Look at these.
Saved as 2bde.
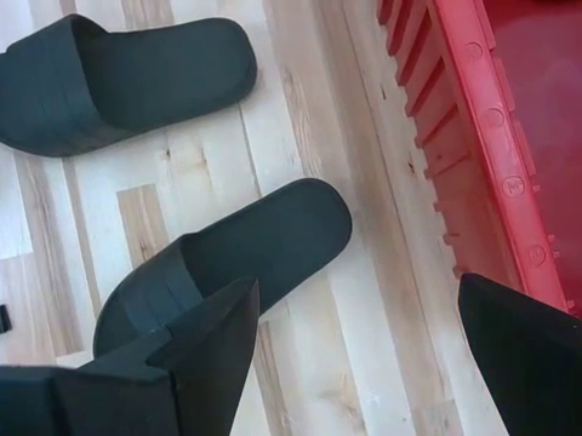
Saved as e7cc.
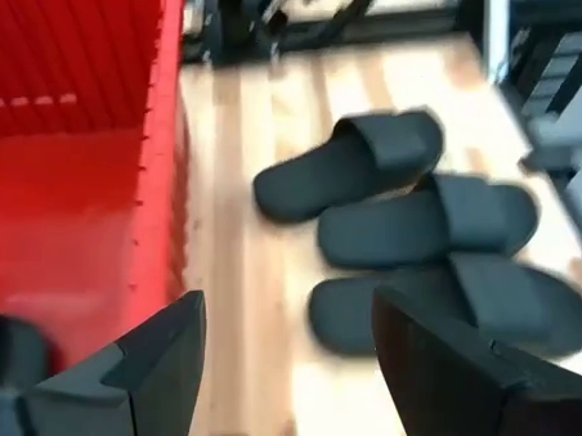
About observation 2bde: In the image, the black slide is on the left.
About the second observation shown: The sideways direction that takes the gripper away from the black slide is left.
